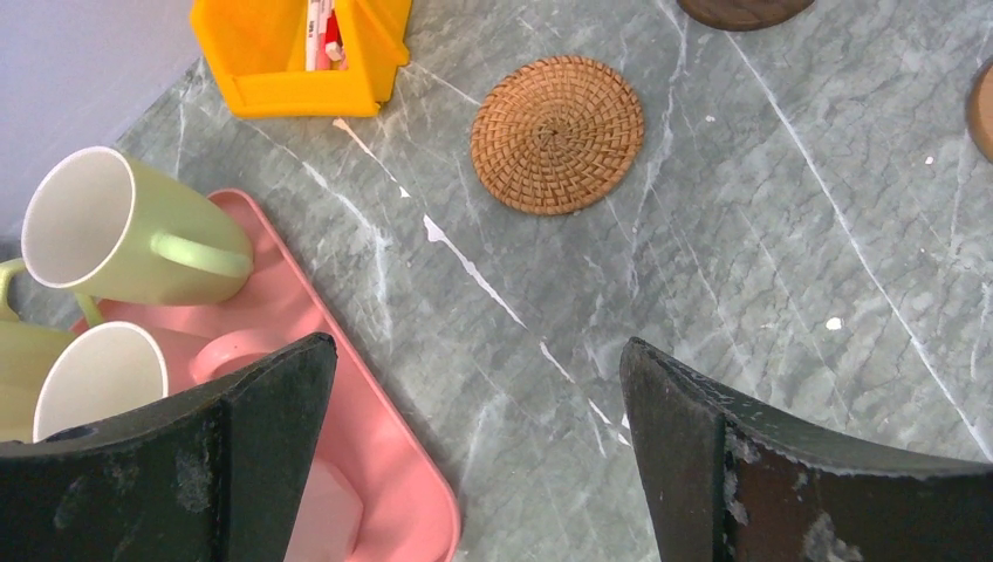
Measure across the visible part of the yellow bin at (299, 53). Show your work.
Real size ~ 13.6 cm
Edge pixels: (206, 59), (409, 59)
Size in the image = 409 - 206 = 203 px
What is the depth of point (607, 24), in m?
0.325
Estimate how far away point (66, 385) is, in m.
0.250
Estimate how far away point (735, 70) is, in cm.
29.3
